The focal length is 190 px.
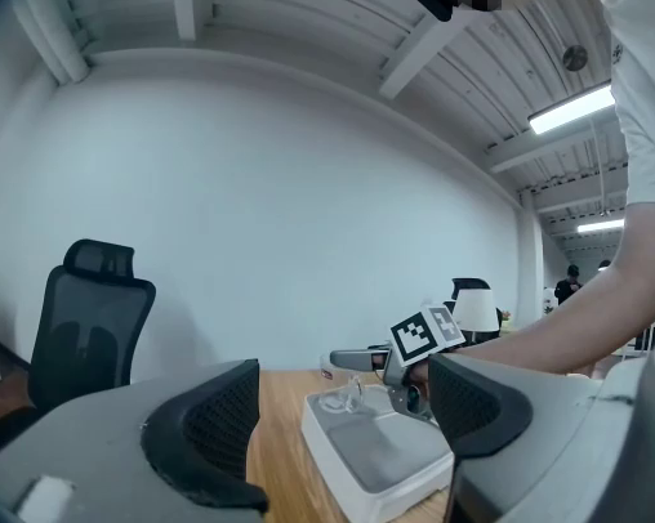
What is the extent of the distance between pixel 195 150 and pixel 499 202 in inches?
131.15

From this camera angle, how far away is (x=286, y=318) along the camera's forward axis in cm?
112.9

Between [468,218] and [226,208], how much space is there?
2183 mm

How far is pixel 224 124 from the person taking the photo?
1.051 meters

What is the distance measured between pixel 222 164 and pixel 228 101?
52.6cm

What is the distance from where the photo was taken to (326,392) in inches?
13.08

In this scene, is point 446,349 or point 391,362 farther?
point 391,362

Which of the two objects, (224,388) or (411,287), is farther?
(411,287)

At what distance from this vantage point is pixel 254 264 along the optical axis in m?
1.092

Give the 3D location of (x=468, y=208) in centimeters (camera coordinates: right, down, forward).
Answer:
(150.2, -57.0, 173.6)

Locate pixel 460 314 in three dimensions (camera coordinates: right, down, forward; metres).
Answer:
(0.535, 0.222, 0.673)

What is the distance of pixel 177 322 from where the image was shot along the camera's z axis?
93.3cm

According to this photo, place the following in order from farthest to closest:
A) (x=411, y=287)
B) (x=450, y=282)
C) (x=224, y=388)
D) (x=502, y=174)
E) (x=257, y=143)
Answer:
1. (x=502, y=174)
2. (x=450, y=282)
3. (x=411, y=287)
4. (x=257, y=143)
5. (x=224, y=388)

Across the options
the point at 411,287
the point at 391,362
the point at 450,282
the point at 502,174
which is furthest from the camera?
the point at 502,174

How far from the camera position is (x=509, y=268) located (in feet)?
6.643

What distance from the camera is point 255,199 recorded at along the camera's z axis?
1110 millimetres

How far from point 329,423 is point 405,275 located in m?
1.283

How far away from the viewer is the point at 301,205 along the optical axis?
3.912 feet

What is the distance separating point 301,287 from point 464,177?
82.33 inches

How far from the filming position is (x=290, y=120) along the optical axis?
46.89 inches

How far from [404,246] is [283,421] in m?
1.347

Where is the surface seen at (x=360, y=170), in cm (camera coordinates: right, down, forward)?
(23.7, -67.2, 133.6)

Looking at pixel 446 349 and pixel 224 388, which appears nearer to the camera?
pixel 224 388
